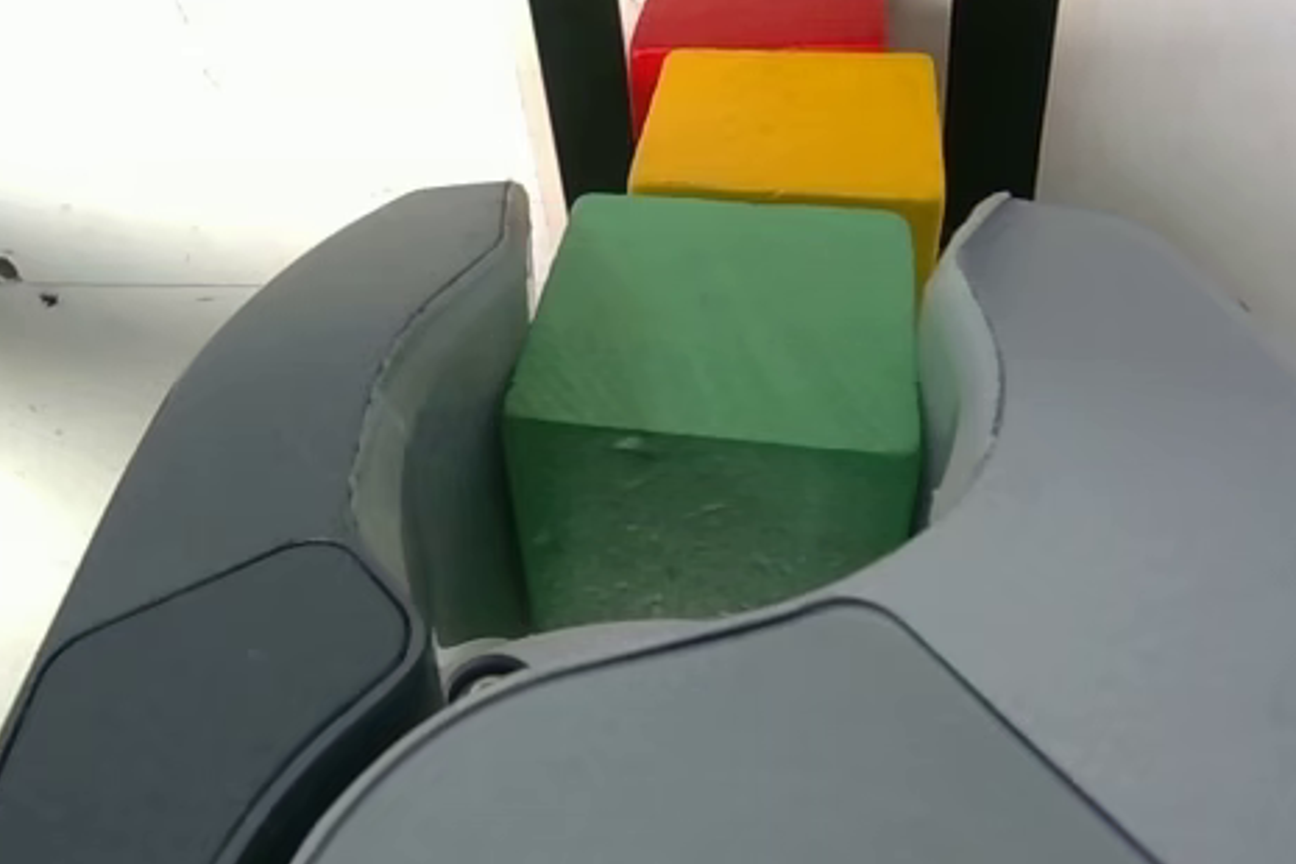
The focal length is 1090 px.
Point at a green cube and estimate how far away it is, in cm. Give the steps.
Pixel: (709, 425)
Edges: (505, 414), (914, 404)
Span in the image = √((914 - 505)² + (414 - 404)²) = 409 px
Actual span ≈ 3.7 cm
Depth = focal length · actual span / span in the image = 1090 · 3.7 / 409 = 9.9 cm
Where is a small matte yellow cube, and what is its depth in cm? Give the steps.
Pixel: (795, 126)
Edges: (658, 88), (944, 174)
Span in the image = √((944 - 658)² + (174 - 88)²) = 299 px
Actual span ≈ 4.3 cm
Depth = focal length · actual span / span in the image = 1090 · 4.3 / 299 = 15.7 cm
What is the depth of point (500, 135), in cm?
23.8
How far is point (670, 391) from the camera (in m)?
0.103
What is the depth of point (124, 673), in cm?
6.9
